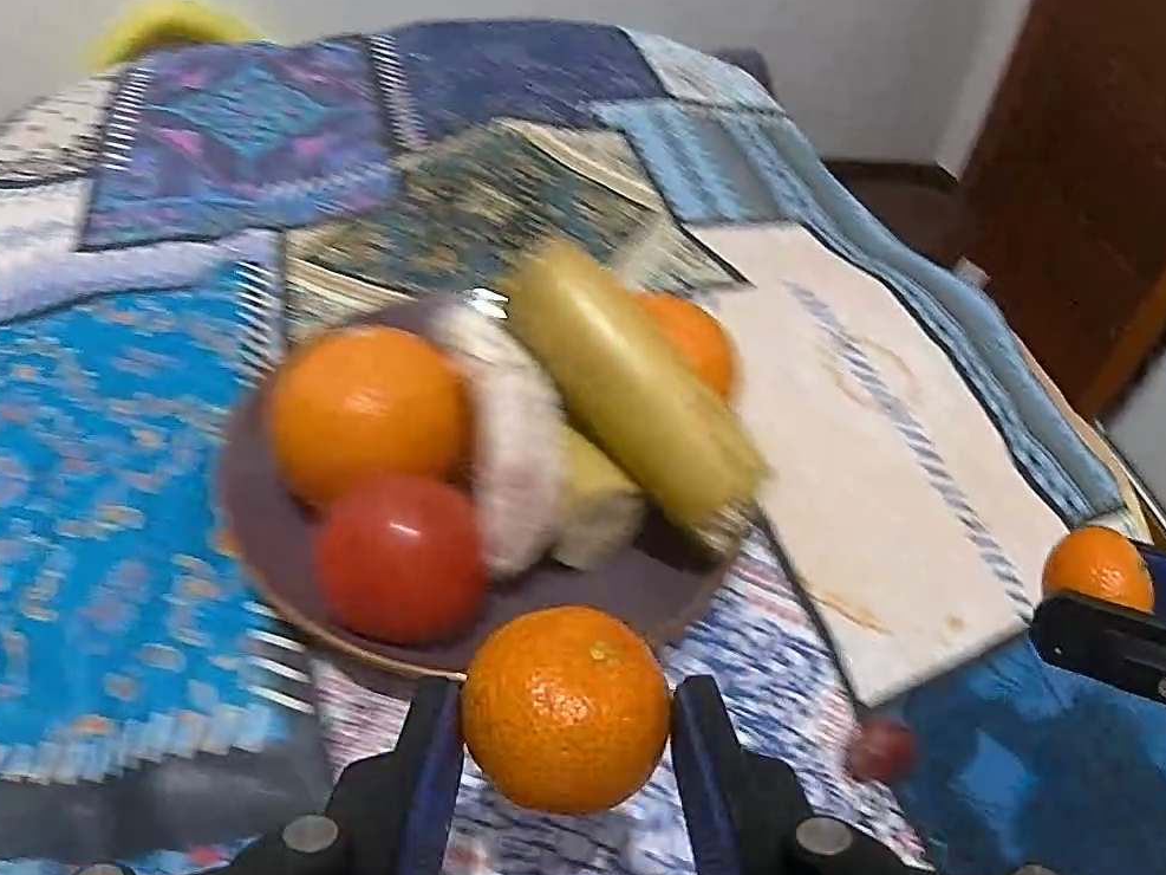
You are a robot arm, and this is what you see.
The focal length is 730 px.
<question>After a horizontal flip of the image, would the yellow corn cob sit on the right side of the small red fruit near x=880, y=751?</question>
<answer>Yes</answer>
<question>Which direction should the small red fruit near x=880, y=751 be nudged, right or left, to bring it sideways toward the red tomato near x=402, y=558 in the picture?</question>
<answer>Left</answer>
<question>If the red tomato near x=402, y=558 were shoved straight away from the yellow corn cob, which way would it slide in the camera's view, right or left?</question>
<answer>Left</answer>
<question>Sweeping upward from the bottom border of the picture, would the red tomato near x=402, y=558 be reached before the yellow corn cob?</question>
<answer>Yes</answer>
